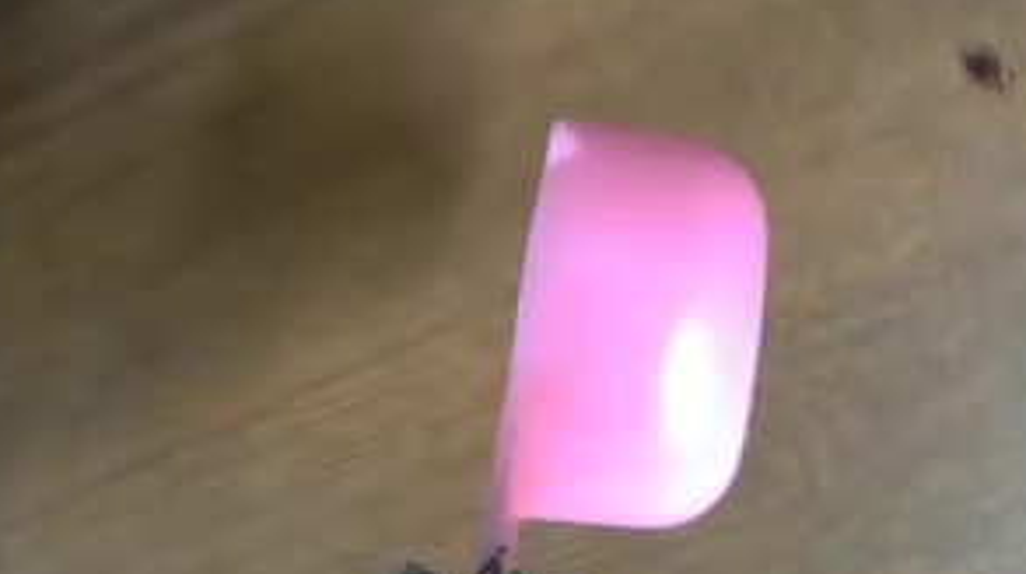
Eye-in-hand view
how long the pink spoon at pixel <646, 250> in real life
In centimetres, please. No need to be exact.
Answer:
4
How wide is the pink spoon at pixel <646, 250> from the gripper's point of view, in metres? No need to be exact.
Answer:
0.03
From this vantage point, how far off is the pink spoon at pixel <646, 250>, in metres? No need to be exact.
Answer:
0.12
